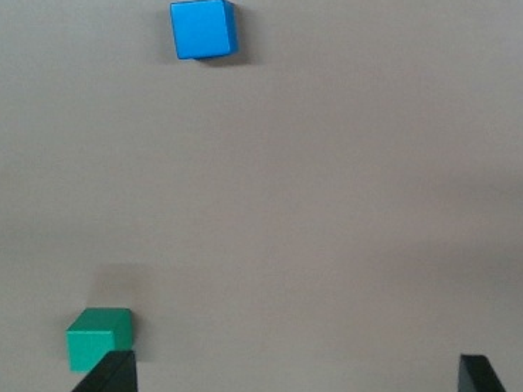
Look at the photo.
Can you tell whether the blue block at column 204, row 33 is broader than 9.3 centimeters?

No

